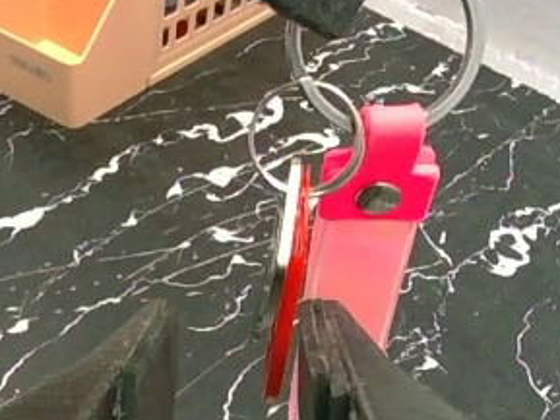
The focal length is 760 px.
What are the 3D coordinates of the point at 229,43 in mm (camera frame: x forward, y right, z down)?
(538, -35, -117)

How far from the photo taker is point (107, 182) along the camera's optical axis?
402 mm

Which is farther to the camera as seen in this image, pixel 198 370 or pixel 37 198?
pixel 37 198

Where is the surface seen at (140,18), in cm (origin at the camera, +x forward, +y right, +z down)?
(44.0, -8.0, -11.0)

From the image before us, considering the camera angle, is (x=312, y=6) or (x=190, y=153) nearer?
(x=312, y=6)

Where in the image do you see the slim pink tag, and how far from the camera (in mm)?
(365, 239), 133 mm

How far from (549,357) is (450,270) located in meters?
0.065

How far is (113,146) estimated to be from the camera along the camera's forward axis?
0.427 m

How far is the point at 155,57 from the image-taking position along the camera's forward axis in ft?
1.551

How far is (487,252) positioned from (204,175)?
0.158 meters

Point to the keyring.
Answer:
(429,16)

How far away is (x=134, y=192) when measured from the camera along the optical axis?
39.8 cm

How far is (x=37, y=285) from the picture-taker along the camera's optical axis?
34.0cm

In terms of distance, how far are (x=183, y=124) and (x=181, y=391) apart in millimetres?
192

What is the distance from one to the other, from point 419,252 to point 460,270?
0.074ft

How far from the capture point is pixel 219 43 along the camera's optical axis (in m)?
0.531

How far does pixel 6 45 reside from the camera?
0.426 metres

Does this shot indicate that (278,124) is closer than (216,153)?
No

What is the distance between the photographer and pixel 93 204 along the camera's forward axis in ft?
1.269
